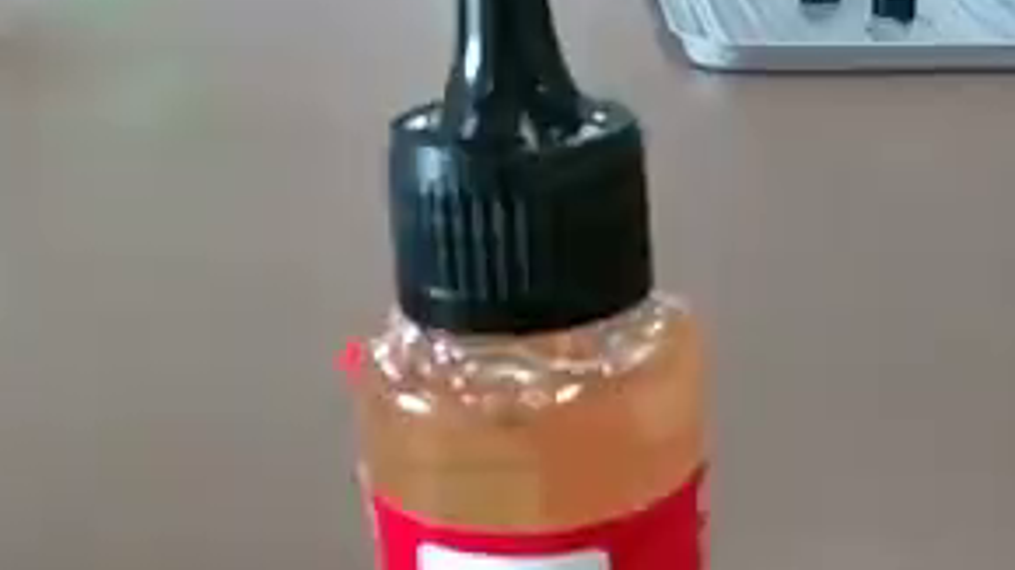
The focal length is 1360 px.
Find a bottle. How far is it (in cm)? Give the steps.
Location: (526, 396)
Opposite edges: (363, 439), (702, 433)
Size in pixels = √((702 − 363)² + (439 − 433)²) = 339 px
True size ≈ 2.9 cm
Depth = focal length × true size ÷ size in pixels = 1360 × 2.9 ÷ 339 = 11.6 cm
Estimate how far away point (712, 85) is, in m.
0.539
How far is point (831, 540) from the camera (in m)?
0.252
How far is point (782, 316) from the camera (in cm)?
34.3
